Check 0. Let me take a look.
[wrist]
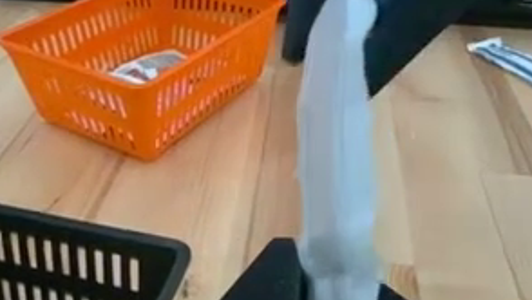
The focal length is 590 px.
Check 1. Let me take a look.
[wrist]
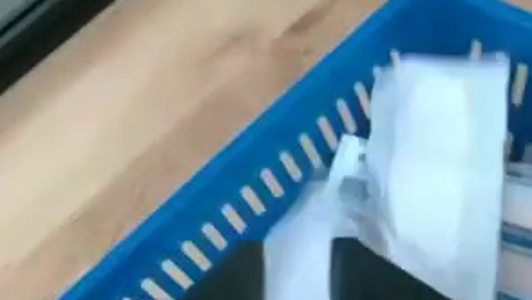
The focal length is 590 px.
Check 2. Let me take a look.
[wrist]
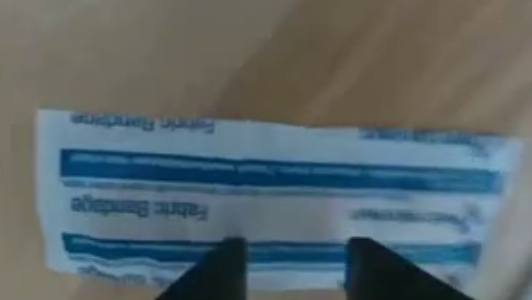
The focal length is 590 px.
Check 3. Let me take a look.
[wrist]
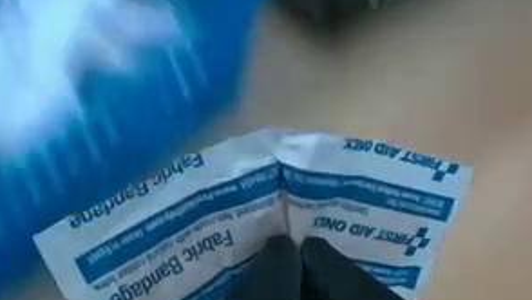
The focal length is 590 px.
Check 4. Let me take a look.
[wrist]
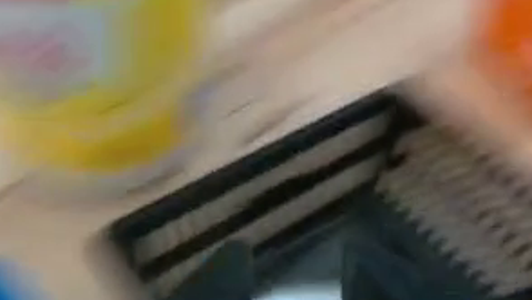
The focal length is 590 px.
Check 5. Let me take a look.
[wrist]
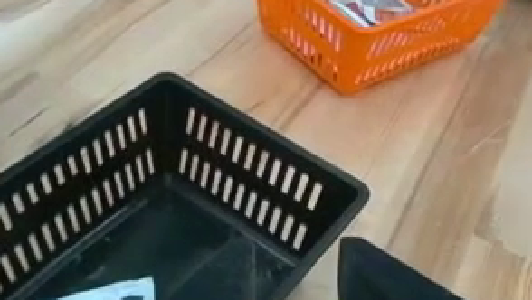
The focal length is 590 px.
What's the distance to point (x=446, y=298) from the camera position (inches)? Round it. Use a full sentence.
The z-distance from the camera to point (x=446, y=298) is 3 in.
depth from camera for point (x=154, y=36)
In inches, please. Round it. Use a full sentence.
From the viewpoint of this photo, point (x=154, y=36) is 16 in away.
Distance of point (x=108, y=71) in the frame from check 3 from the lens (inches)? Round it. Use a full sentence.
The z-distance from the camera to point (x=108, y=71) in the frame from check 3 is 8 in.
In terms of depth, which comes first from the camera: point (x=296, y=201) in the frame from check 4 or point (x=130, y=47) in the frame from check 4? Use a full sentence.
Of the two, point (x=296, y=201) in the frame from check 4 and point (x=130, y=47) in the frame from check 4, the one nearest the camera is point (x=130, y=47) in the frame from check 4.
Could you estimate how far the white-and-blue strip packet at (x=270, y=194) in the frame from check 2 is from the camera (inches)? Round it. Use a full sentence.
The white-and-blue strip packet at (x=270, y=194) in the frame from check 2 has a depth from the camera of 5 in.
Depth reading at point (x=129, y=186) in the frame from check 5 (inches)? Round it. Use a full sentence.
In camera coordinates, point (x=129, y=186) in the frame from check 5 has a depth of 11 in.
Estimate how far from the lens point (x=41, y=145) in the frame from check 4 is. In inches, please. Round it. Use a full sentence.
Point (x=41, y=145) in the frame from check 4 is at a depth of 10 in.
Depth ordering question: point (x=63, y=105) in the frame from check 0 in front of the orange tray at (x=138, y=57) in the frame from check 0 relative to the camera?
Yes.
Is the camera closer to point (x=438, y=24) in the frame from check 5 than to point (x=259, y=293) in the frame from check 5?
No.
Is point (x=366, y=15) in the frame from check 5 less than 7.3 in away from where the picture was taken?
No.
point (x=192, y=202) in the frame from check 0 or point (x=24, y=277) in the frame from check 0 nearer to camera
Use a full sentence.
Of point (x=192, y=202) in the frame from check 0 and point (x=24, y=277) in the frame from check 0, the lower depth value goes to point (x=24, y=277) in the frame from check 0.
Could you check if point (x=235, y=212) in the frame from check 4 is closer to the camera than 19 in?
Yes.
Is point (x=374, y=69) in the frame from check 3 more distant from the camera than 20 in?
No.
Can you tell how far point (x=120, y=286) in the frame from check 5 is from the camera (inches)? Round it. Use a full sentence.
Point (x=120, y=286) in the frame from check 5 lies at roughly 10 in from the camera.
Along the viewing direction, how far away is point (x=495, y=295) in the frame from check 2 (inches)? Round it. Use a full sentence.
The depth of point (x=495, y=295) in the frame from check 2 is 5 in.
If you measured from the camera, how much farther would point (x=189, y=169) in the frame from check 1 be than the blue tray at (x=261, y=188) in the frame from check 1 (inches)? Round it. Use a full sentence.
The front-to-back separation from the blue tray at (x=261, y=188) in the frame from check 1 back to point (x=189, y=169) in the frame from check 1 is 3 in.
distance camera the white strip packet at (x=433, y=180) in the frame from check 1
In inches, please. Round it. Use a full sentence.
The distance from the camera to the white strip packet at (x=433, y=180) in the frame from check 1 comes out to 6 in.
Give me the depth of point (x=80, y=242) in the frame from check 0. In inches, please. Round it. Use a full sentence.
The depth of point (x=80, y=242) in the frame from check 0 is 8 in.
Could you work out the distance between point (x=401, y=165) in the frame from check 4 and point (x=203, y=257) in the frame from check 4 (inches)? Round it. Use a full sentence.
In the real scene, point (x=401, y=165) in the frame from check 4 and point (x=203, y=257) in the frame from check 4 are separated by 4 in, point to point.
